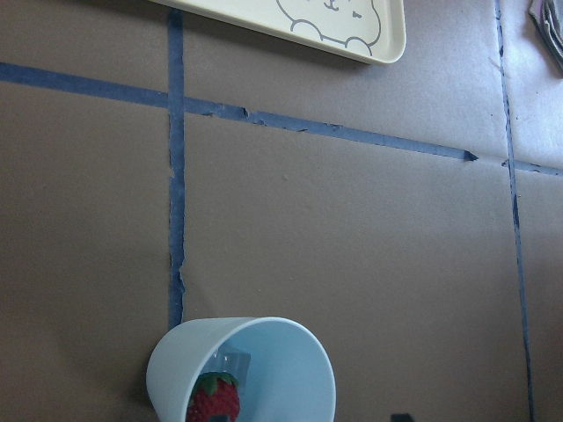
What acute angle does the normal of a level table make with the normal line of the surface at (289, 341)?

77 deg

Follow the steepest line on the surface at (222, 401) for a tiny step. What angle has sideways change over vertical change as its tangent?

65 deg

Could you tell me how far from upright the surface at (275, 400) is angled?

6 deg

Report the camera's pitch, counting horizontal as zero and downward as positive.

56 deg

